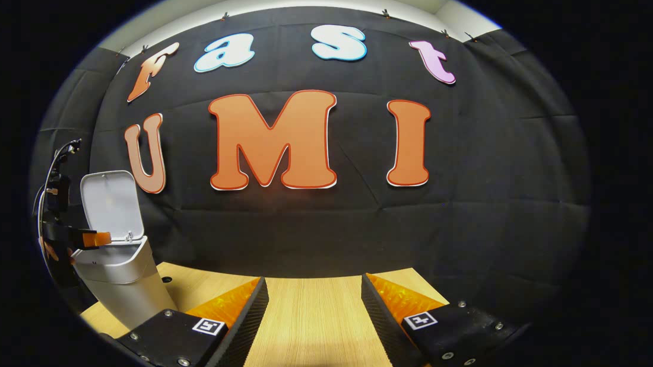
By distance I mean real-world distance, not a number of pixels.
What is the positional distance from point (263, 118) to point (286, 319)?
62.7 centimetres

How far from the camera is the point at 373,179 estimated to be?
54.0cm

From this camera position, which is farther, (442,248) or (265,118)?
(442,248)

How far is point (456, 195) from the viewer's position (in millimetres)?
581

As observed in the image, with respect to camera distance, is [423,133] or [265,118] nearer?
[265,118]

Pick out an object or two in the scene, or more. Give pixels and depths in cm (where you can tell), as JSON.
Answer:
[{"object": "bin", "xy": [121, 278]}, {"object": "wooden table", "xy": [312, 337], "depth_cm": 30.9}, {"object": "cable", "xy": [44, 200]}]

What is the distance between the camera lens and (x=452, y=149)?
21.66 inches

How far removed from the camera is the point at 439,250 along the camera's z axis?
0.624 metres

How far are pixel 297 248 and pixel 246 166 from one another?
324mm

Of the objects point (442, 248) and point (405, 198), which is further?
point (442, 248)

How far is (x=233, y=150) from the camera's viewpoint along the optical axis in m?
0.476

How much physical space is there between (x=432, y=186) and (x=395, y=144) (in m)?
0.206

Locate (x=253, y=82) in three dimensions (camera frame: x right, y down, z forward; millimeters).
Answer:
(-206, -347, 459)

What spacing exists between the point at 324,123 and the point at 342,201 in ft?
0.840

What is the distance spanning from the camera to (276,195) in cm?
51.8

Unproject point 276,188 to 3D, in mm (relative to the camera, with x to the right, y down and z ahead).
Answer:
(-138, 14, 514)

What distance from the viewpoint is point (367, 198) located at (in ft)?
1.801

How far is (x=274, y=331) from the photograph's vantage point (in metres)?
0.321
